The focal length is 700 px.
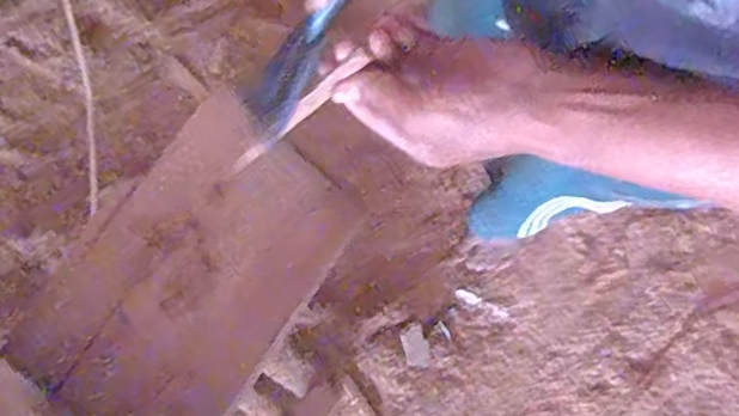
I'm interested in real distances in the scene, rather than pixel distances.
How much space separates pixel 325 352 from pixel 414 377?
6.03 inches

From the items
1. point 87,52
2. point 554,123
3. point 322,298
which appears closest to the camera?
point 554,123

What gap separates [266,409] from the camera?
1.116m

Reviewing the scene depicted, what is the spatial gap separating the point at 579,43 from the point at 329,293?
84.9 centimetres

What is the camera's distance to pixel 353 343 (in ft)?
3.826

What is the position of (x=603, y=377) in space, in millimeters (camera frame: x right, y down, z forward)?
(392, 284, 1182)

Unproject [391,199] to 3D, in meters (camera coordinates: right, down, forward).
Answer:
(0.038, -0.015, 1.207)

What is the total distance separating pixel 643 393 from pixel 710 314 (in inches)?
6.90

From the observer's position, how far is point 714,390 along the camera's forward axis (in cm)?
116.5

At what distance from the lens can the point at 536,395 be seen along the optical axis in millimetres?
1181

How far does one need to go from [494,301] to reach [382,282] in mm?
195

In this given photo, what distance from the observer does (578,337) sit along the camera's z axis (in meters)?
1.188

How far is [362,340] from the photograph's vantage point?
1170mm

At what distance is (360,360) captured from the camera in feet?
3.818

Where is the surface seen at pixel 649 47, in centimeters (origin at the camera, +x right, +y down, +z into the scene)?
(13.9, -8.0, 34.8)

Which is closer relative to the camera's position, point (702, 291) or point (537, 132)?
point (537, 132)

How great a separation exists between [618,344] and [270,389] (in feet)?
1.921

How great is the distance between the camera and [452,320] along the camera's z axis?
119.3cm

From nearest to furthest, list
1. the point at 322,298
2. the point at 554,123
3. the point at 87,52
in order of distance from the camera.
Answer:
the point at 554,123 < the point at 87,52 < the point at 322,298

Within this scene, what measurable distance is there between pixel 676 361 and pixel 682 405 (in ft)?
0.234

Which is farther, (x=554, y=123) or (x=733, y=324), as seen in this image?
(x=733, y=324)

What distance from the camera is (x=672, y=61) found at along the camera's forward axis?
34.5 cm

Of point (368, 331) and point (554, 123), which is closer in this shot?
point (554, 123)
